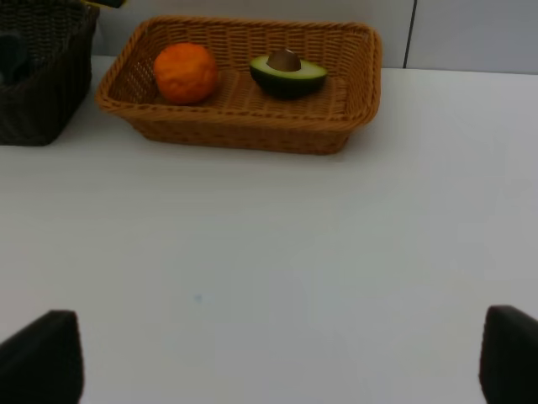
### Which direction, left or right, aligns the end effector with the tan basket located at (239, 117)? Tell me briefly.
Pretty sure it's left.

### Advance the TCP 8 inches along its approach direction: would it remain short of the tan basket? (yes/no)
yes

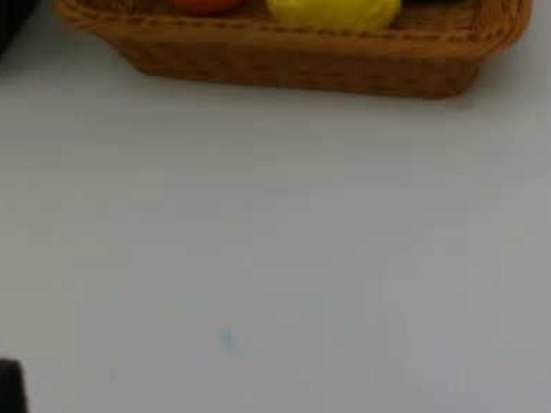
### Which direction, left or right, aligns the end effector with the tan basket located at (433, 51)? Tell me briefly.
Pretty sure it's right.

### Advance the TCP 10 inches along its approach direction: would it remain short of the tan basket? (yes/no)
yes

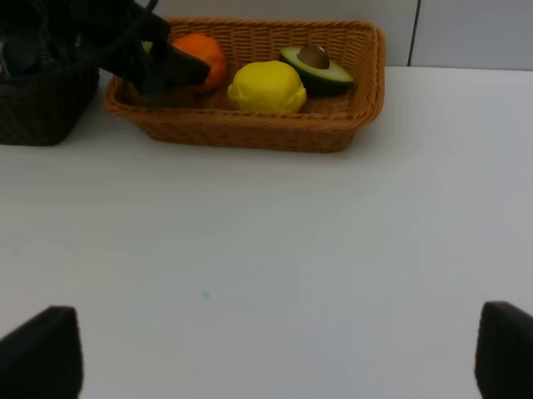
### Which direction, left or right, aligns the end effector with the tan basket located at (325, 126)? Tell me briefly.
Pretty sure it's right.

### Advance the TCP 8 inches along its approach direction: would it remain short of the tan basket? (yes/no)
yes

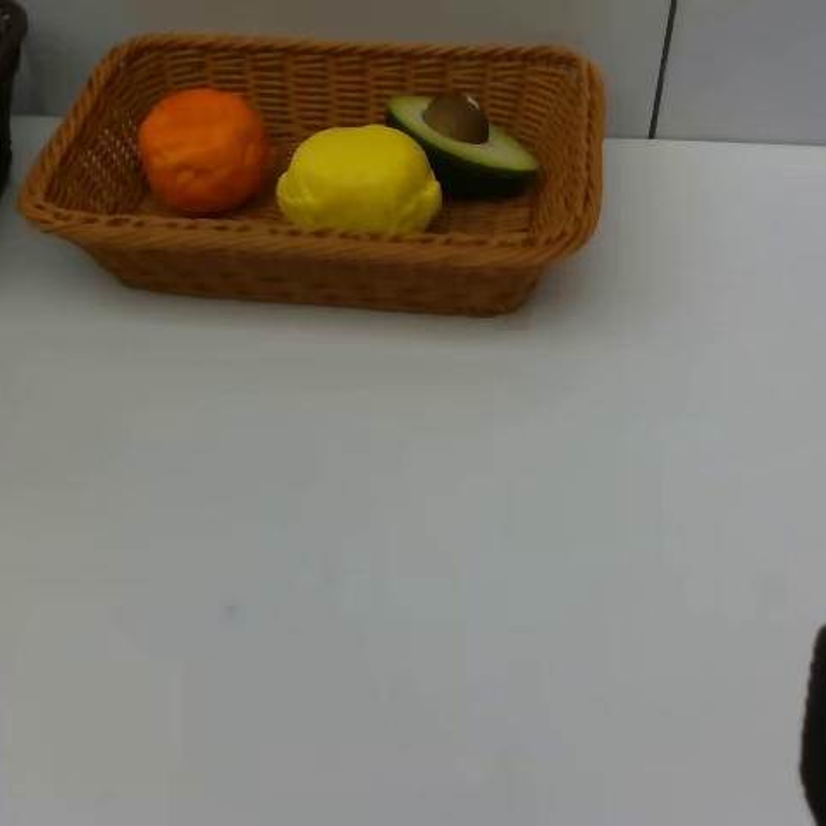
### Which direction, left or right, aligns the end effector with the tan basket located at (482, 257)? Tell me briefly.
Pretty sure it's right.

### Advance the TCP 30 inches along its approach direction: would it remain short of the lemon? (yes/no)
no

